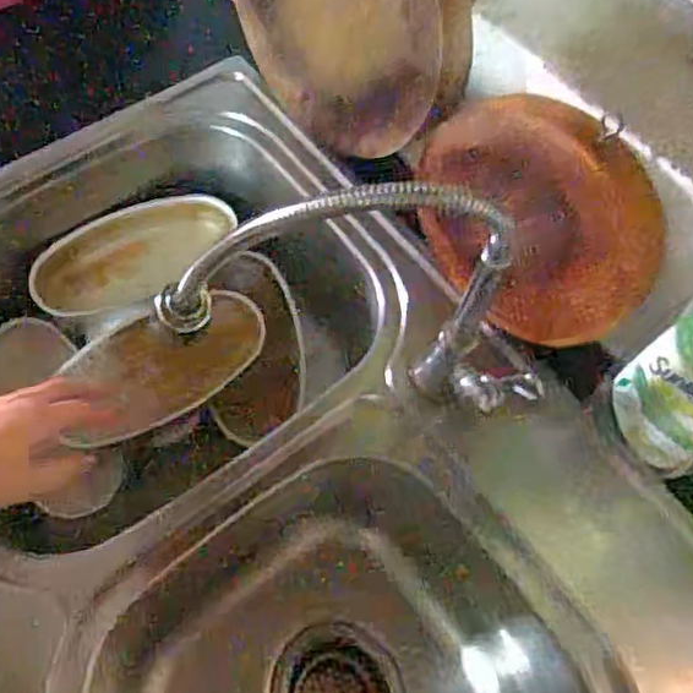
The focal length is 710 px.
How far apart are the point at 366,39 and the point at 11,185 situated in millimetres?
368

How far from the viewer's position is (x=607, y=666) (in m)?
0.613

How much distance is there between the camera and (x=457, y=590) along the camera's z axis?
2.252 feet

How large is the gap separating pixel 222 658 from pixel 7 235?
45.0cm

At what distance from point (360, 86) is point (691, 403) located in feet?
1.177

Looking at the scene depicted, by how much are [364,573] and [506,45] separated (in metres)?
0.483

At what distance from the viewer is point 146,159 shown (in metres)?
0.701

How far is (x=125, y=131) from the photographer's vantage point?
67.3cm

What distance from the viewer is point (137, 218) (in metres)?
0.752

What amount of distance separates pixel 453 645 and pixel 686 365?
12.86 inches

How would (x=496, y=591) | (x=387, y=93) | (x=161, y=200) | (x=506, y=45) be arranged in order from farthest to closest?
(x=161, y=200)
(x=496, y=591)
(x=387, y=93)
(x=506, y=45)

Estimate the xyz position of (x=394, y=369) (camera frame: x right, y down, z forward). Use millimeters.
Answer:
(37, 15, 624)

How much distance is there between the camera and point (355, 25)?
1.901ft

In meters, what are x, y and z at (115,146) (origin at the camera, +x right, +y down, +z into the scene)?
(-0.233, -0.202, 0.676)

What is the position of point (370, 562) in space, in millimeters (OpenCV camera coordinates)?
(17, 194, 713)

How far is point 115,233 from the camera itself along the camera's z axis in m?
0.758

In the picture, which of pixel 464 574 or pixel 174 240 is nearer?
pixel 464 574

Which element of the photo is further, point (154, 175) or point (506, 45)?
point (154, 175)

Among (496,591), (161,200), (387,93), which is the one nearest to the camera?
(387,93)

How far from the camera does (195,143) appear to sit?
27.68 inches

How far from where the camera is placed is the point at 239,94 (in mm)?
703

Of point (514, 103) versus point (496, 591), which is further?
point (496, 591)

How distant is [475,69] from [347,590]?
48.0 centimetres
